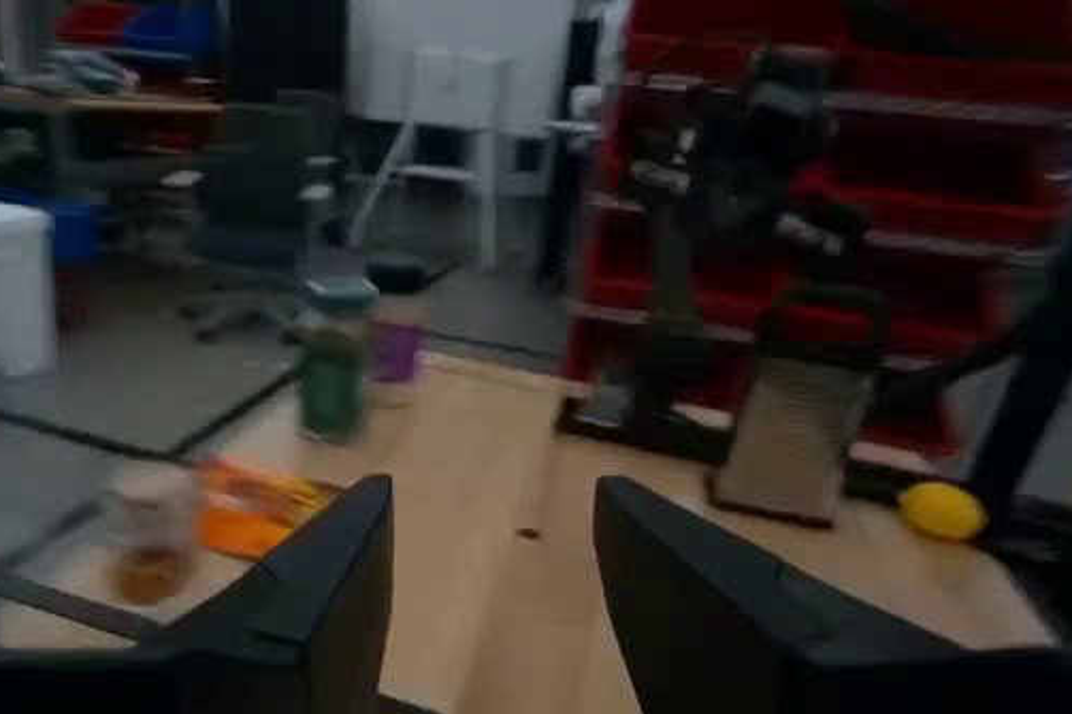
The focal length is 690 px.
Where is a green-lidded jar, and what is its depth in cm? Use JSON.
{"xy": [342, 297], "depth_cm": 44.4}
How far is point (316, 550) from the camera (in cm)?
7.8
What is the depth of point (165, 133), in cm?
381.3
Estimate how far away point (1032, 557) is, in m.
0.72
